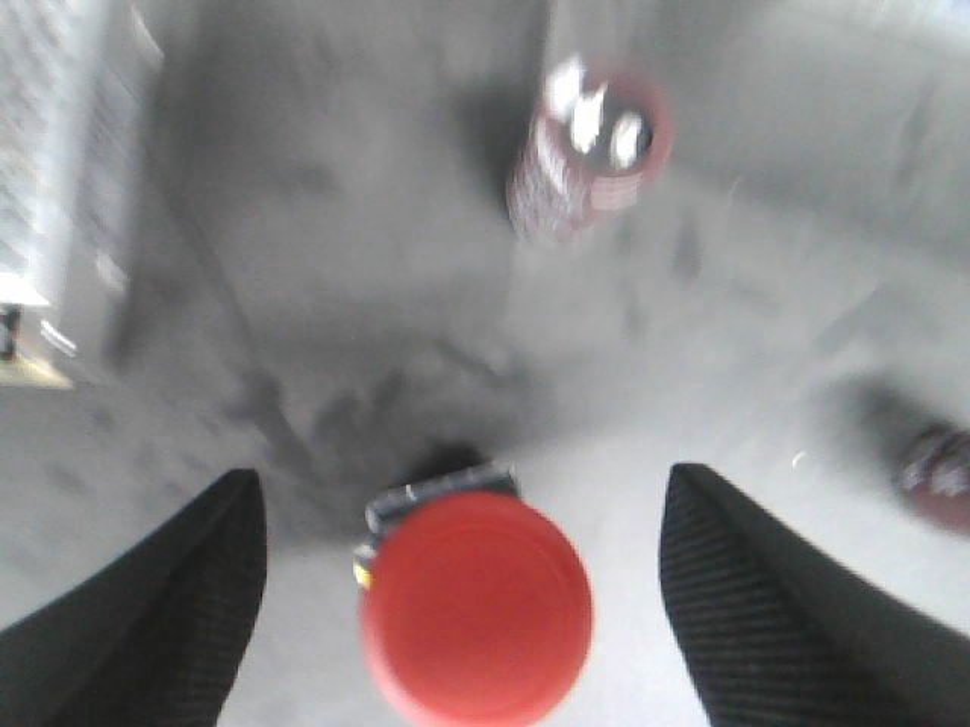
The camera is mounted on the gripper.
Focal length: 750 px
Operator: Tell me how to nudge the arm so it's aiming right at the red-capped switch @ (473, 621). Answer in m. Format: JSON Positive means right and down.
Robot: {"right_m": 0.001, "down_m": 0.022}
